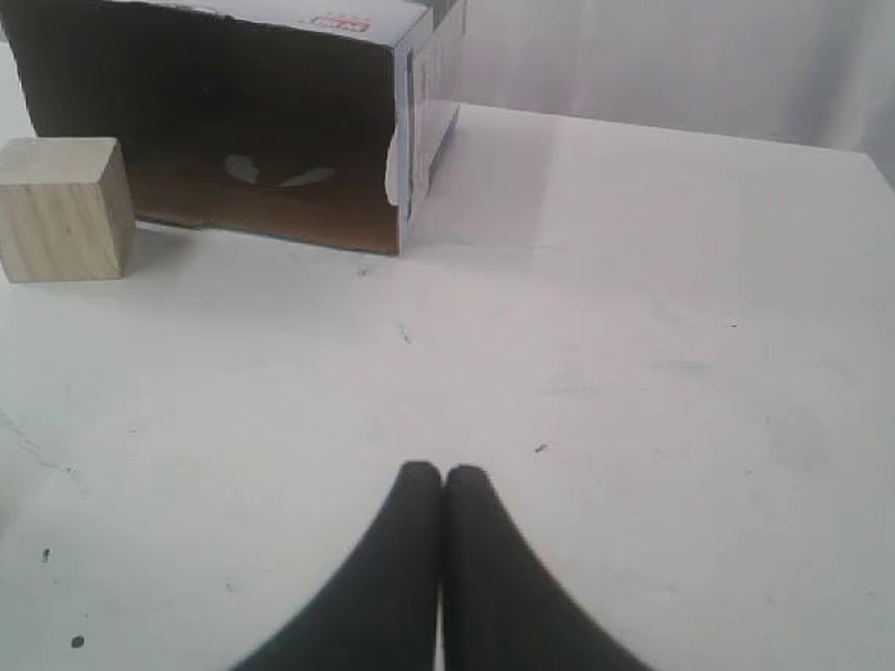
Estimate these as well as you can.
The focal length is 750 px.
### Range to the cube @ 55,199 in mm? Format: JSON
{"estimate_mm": 401}

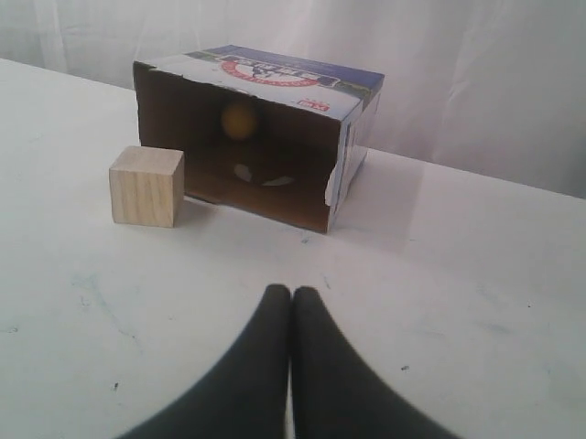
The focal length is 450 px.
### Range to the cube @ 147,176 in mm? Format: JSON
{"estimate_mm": 435}

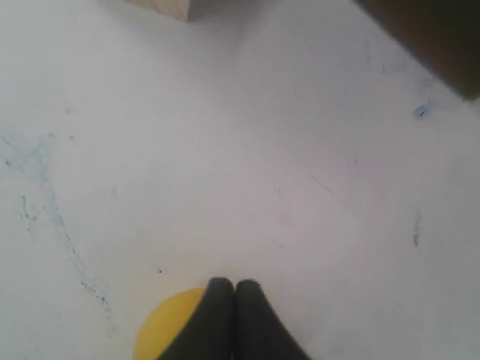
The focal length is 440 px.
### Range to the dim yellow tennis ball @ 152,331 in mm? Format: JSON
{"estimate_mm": 220}

